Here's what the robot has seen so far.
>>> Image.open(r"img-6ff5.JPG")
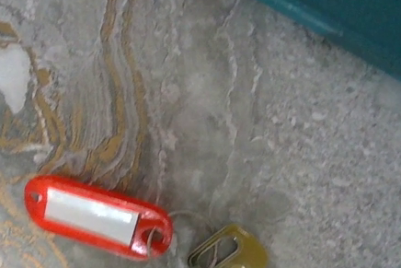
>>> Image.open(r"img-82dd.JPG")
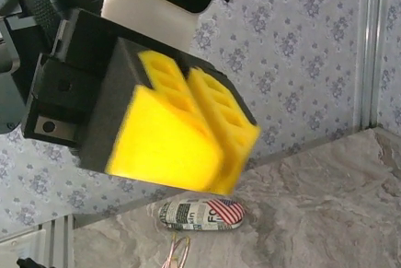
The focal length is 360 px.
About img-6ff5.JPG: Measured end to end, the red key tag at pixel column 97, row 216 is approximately 5 centimetres.
